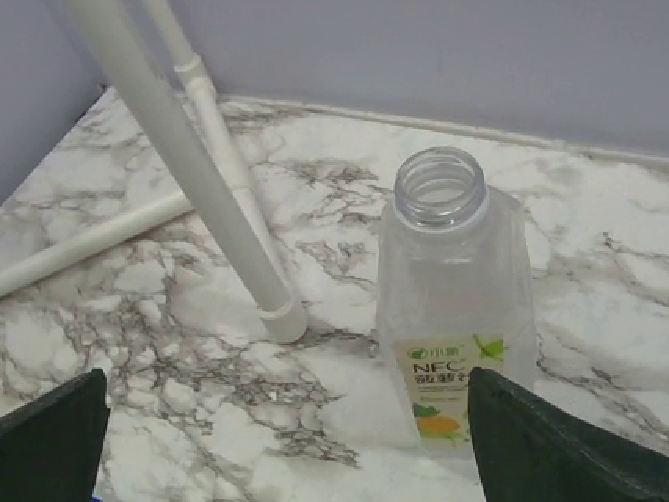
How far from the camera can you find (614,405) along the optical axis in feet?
1.33

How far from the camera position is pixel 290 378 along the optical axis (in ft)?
1.58

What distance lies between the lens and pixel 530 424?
103 mm

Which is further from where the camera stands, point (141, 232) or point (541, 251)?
point (141, 232)

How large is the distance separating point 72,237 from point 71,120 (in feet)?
0.98

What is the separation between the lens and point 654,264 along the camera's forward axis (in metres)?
0.47

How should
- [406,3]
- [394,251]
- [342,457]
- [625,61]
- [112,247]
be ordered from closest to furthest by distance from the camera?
[394,251] → [342,457] → [625,61] → [406,3] → [112,247]

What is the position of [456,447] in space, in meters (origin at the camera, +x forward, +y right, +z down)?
(0.390, 0.079, 0.127)

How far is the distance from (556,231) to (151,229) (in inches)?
15.35

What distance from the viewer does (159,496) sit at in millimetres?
444

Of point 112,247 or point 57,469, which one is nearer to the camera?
point 57,469

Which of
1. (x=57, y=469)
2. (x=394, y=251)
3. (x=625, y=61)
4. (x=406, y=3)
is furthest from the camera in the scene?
(x=406, y=3)

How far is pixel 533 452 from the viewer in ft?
0.33

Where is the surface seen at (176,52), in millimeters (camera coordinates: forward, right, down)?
(706, -179, -223)

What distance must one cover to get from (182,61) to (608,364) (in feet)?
1.80

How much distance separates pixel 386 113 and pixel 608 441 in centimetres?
57.9

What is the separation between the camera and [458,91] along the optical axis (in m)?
0.59

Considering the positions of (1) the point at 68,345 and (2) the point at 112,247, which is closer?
(1) the point at 68,345

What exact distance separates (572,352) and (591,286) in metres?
0.06

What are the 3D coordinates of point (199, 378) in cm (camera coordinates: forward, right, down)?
(50.2, -11.3, 10.7)

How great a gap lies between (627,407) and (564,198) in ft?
0.62

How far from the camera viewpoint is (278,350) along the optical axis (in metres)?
0.50

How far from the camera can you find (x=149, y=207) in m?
0.61
